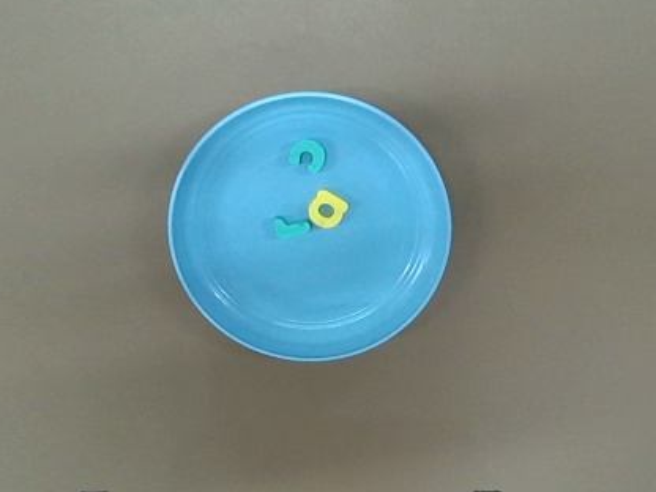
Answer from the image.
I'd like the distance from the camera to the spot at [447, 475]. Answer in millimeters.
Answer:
527mm
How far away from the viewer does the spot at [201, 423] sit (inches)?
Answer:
19.8in
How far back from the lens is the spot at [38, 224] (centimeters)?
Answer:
44.4cm
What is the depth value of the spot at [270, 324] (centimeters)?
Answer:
46.1cm
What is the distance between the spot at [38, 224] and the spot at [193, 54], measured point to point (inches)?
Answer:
6.6in
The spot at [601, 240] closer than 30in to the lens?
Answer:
yes
